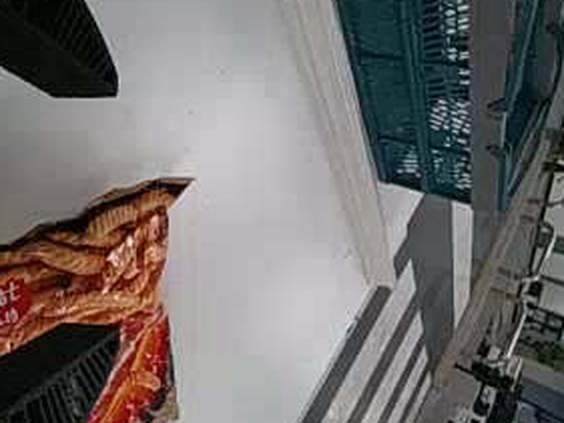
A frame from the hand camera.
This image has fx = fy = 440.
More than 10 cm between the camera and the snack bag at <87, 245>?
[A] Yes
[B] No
A
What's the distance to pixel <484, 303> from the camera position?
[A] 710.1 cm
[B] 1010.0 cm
A
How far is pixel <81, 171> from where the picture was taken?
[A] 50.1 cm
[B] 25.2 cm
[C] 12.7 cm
B
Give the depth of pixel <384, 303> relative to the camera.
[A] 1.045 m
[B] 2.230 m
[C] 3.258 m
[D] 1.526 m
C
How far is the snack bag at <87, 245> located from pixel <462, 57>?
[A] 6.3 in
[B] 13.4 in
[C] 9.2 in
B
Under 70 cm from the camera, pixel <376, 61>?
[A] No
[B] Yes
B
